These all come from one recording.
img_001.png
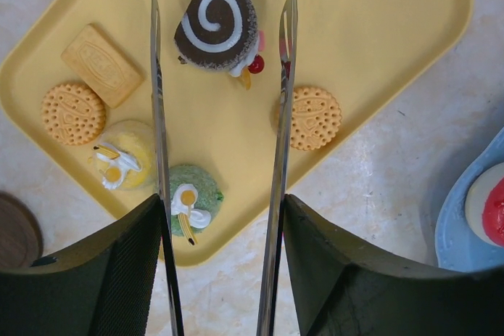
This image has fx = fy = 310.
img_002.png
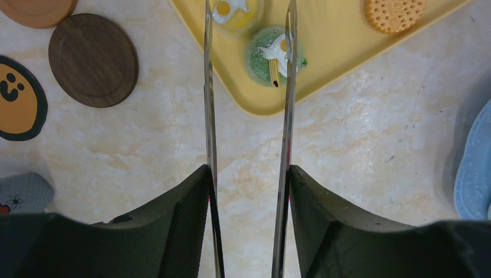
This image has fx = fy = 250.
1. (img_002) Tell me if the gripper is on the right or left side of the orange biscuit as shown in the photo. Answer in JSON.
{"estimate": "left"}
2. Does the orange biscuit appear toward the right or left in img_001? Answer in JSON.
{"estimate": "left"}
